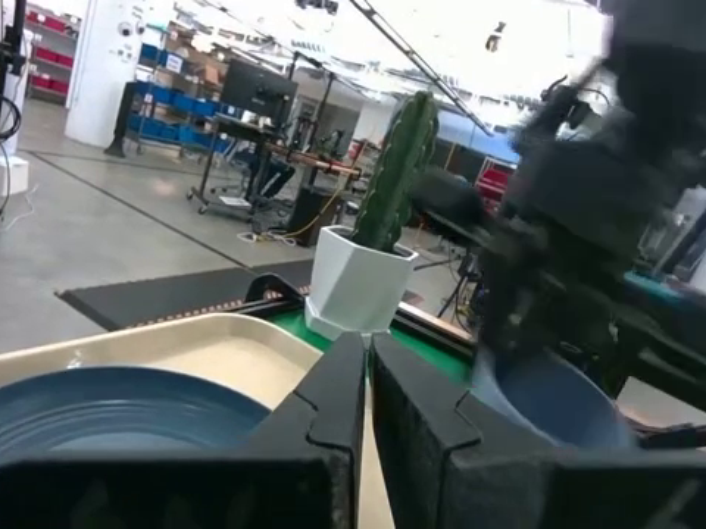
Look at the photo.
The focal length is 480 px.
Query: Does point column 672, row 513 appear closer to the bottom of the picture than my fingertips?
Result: yes
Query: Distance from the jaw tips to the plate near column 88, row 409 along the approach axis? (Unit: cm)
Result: 19.0 cm
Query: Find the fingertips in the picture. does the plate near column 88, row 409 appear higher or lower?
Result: lower
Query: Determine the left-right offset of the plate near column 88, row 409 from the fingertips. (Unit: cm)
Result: 18.0 cm to the left
